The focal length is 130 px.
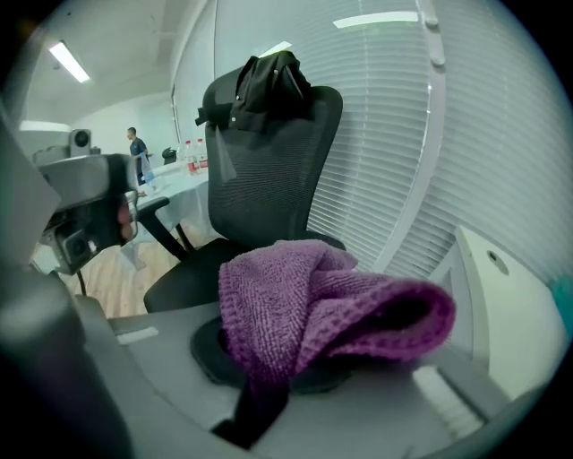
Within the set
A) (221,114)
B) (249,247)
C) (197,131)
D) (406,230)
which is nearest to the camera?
(406,230)

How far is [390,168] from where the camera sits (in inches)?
11.02

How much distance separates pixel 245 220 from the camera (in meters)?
0.49

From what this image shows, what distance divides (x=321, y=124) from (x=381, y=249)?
1.373ft

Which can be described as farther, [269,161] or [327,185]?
[327,185]

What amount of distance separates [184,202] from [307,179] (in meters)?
0.58

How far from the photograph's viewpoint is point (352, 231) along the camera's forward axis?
1.455 feet

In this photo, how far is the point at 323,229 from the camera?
54.0 centimetres

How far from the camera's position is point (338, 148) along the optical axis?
363 mm

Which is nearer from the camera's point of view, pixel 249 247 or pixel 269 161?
pixel 269 161

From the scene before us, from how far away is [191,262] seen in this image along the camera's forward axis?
49.5 centimetres

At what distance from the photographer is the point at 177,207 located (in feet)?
1.70

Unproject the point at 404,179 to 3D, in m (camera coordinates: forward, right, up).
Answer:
(0.263, 0.304, 0.112)

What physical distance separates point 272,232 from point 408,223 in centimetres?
40.9

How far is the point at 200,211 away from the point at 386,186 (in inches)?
30.18

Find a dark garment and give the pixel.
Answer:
(269, 82)

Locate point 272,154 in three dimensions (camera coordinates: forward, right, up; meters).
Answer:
(0.377, -0.034, 0.209)

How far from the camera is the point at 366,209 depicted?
37.6cm

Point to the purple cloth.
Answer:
(313, 306)
